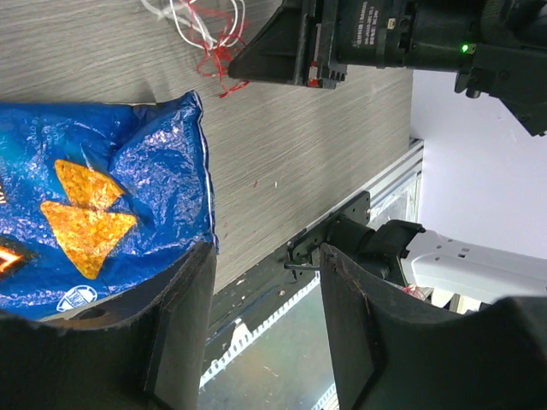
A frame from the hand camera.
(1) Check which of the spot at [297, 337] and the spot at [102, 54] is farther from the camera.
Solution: The spot at [297, 337].
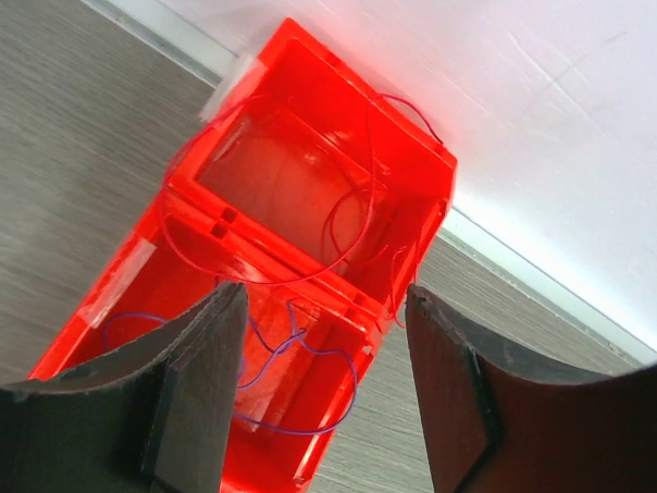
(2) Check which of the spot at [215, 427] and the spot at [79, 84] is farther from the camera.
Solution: The spot at [79, 84].
